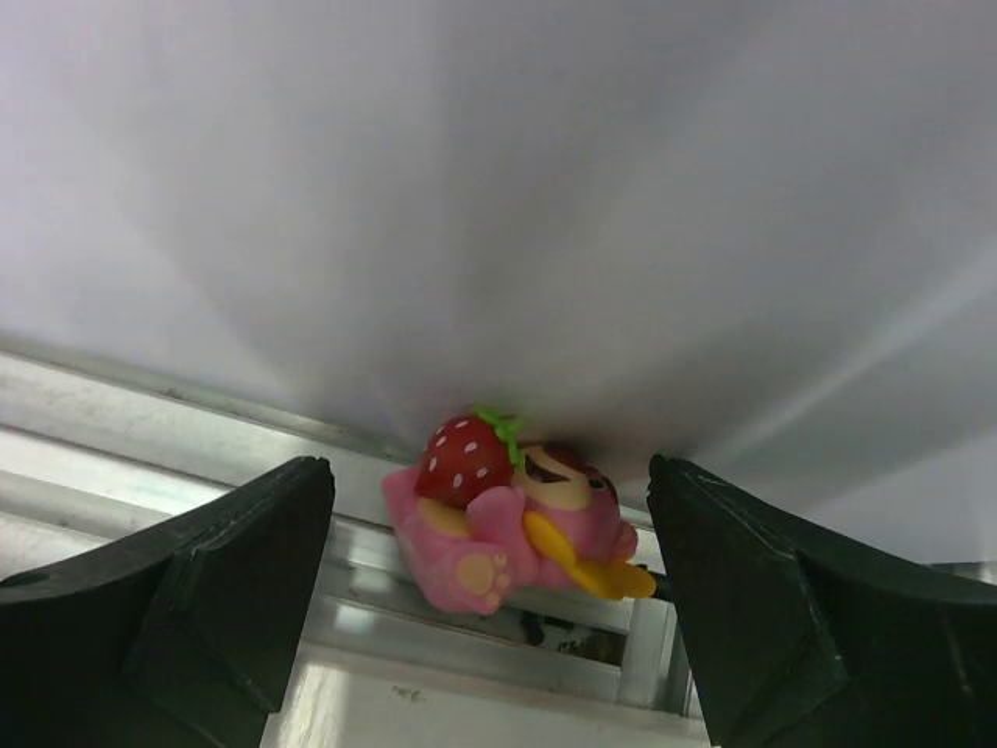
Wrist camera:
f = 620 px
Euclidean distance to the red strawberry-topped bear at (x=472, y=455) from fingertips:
0.7 in.
